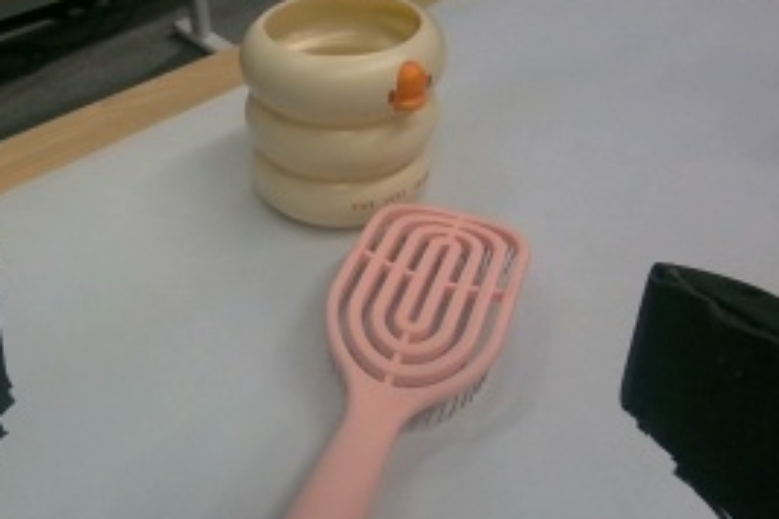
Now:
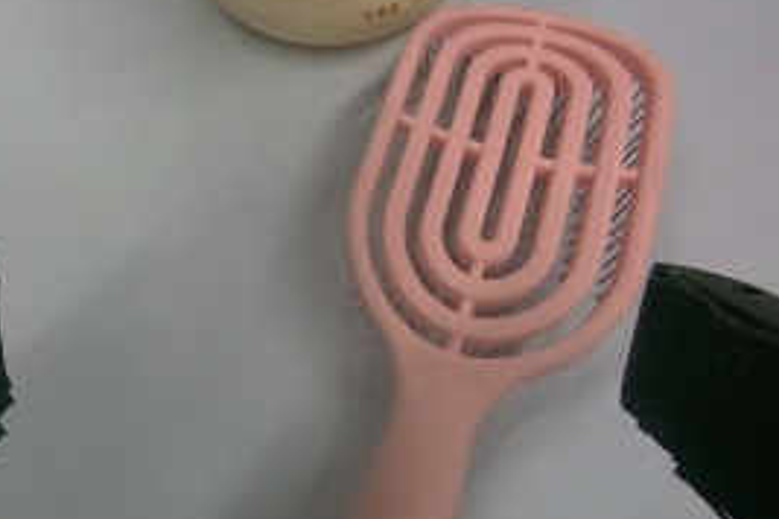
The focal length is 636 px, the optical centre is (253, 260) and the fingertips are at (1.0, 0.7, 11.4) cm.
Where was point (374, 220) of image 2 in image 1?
[342, 307]
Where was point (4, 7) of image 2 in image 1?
[122, 190]
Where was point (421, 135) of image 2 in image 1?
[376, 262]
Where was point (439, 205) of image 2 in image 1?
[384, 301]
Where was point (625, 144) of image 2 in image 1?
[498, 276]
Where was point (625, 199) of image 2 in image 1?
[495, 304]
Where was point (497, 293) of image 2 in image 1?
[416, 350]
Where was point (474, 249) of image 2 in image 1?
[403, 325]
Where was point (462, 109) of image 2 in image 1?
[403, 253]
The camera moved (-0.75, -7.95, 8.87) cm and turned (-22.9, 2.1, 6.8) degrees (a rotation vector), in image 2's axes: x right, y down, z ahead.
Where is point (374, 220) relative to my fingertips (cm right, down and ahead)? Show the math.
In image 1: (342, 307)
Lens distortion: small
Without the rotation = (342, 307) rotated by (22.9, -2.1, -6.8) degrees = (312, 36)
Parallax in y = 36 - 220 = -184 px
Pixels from centre = 36 - 260 = -224 px
Depth = (focal length * move down - pixels from centre * move ahead) / parallax = (636 * (-7.95) - (-224) * 8.87) / (-184) = (-5056.2 - (-1986.88)) / (-184) = -3069.32 / (-184) = 16.7 cm
Right of the camera = (x - centre x) * depth / focal length = (374 - 253) * 16.7 / 636 = 3.2 cm
Down from the camera = (y - centre y) * depth / focal length = (220 - 260) * 16.7 / 636 = -1.1 cm
From the fingertips = (right, down, depth) - fingertips = (3.2, -1.1, 16.7) - (1.0, 0.7, 11.4) = (2.2, -1.8, 5.3) cm
Would closing now pinch that exact spot? no
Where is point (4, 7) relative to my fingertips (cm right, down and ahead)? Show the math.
In image 1: (122, 190)
Lens distortion: small
Without the rotation = (122, 190) rotated by (22.9, -2.1, -6.8) degrees = (53, -75)
Parallax in y = -75 - 7 = -82 px
Pixels from centre = -75 - 260 = -335 px
Depth = (focal length * move down - pixels from centre * move ahead) / parallax = (636 * (-7.95) - (-335) * 8.87) / (-82) = (-5056.2 - (-2971.45)) / (-82) = -2084.75 / (-82) = 25.4 cm
Right of the camera = (x - centre x) * depth / focal length = (4 - 253) * 25.4 / 636 = -9.9 cm
Down from the camera = (y - centre y) * depth / focal length = (7 - 260) * 25.4 / 636 = -10.1 cm
From the fingertips = (right, down, depth) - fingertips = (-9.9, -10.1, 25.4) - (1.0, 0.7, 11.4) = (-10.9, -10.8, 14.0) cm
Would closing now pinch that exact spot? no
